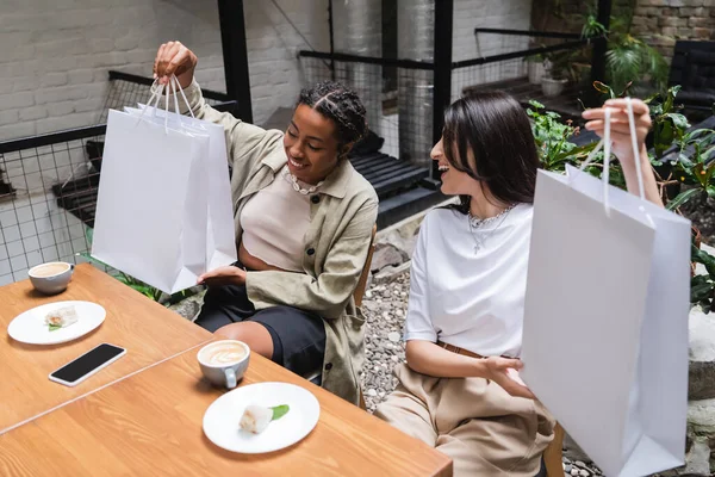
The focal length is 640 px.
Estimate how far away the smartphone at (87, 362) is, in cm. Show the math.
Edge pixels: (56, 382), (119, 346)
True size across the line of sight: about 13.2 cm
Size in pixels = sqrt((119 - 56)^2 + (382 - 346)^2) = 73 px
Distance = focal length * true size / size in pixels = 640 * 13.2 / 73 = 115.7 cm
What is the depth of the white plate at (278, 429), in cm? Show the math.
Edge pixels: (202, 418), (319, 418)
True size across the line of sight: about 18.3 cm
Size in pixels = 319 - 202 = 117 px
Distance = focal length * true size / size in pixels = 640 * 18.3 / 117 = 100.1 cm
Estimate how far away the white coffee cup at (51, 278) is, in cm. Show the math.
Edge pixels: (28, 274), (72, 274)
True size across the line of sight: about 10.0 cm
Size in pixels = 72 - 28 = 44 px
Distance = focal length * true size / size in pixels = 640 * 10.0 / 44 = 145.5 cm
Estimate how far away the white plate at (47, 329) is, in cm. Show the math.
Edge pixels: (7, 332), (106, 314)
True size across the line of sight: about 20.3 cm
Size in pixels = sqrt((106 - 7)^2 + (332 - 314)^2) = 101 px
Distance = focal length * true size / size in pixels = 640 * 20.3 / 101 = 128.6 cm
